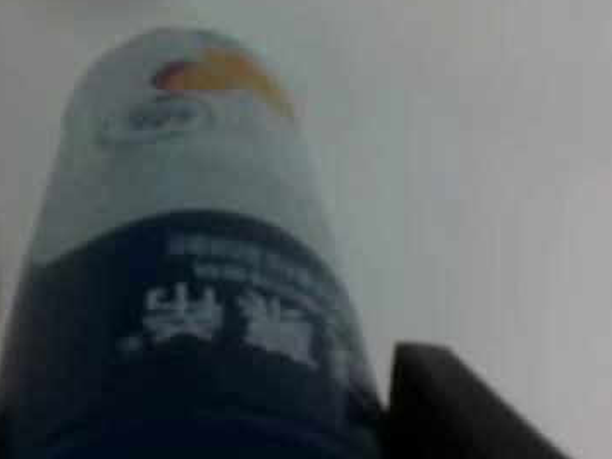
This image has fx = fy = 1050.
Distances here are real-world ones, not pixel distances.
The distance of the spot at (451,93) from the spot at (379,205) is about 0.04 metres.
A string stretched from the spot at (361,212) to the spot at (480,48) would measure 0.06 metres.
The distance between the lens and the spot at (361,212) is 0.35 metres.
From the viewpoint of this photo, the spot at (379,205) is 0.34 metres away.
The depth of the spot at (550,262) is 0.35 metres.
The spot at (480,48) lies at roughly 0.33 metres from the camera.
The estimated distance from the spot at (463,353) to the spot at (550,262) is 0.04 metres.
